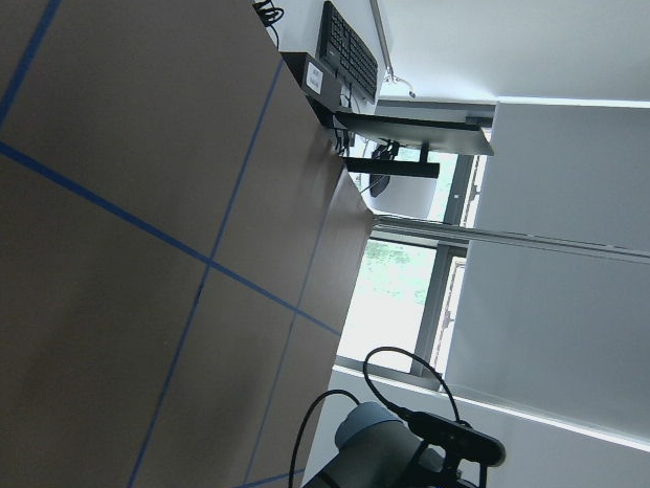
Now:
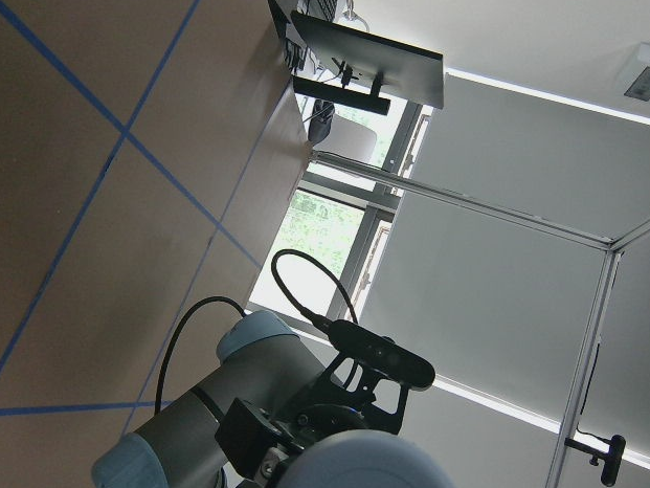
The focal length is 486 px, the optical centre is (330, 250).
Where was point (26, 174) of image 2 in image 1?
[139, 322]
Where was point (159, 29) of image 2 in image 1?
[226, 172]
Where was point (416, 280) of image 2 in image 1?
[498, 313]
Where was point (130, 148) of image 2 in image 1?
[215, 273]
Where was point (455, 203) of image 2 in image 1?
[522, 245]
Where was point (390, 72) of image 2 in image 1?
[435, 142]
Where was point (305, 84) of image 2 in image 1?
[357, 163]
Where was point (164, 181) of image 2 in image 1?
[246, 289]
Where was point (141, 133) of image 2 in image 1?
[223, 258]
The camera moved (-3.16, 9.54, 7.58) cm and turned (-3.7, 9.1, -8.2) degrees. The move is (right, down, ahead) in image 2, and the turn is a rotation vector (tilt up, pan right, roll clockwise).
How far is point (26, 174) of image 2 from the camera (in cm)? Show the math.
In image 1: (139, 322)
Lens distortion: small
Corrected for the turn = (139, 322) rotated by (3.7, -9.1, 8.2) degrees = (38, 259)
Shift in y = 259 − 174 = 85 px
Pixels from centre = 259 − 250 = 9 px
Depth = (focal length × move down − pixels from centre × move ahead) ÷ shift = (486 × 9.54 − 9 × 7.58) ÷ 85 = (4636.44 − 68.22) ÷ 85 = 4568.22 ÷ 85 = 53.7 cm
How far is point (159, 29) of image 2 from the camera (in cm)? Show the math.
In image 1: (226, 172)
Lens distortion: small
Corrected for the turn = (226, 172) rotated by (3.7, -9.1, 8.2) degrees = (155, 114)
Shift in y = 114 − 29 = 85 px
Pixels from centre = 114 − 250 = -136 px
Depth = (focal length × move down − pixels from centre × move ahead) ÷ shift = (486 × 9.54 − (-136) × 7.58) ÷ 85 = (4636.44 − (-1030.88)) ÷ 85 = 5667.32 ÷ 85 = 66.7 cm
